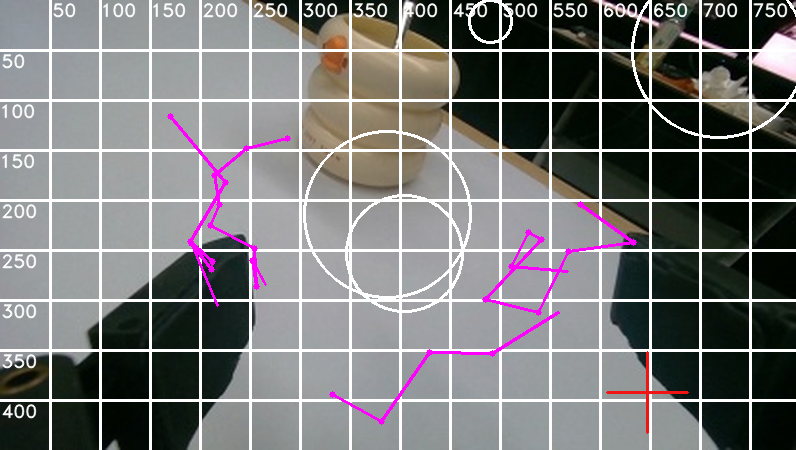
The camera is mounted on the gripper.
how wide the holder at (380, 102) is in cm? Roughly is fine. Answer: 9 centimeters.
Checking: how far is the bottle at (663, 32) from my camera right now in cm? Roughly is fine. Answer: 113 centimeters.
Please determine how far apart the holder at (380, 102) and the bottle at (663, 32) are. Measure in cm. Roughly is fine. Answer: 124 centimeters.
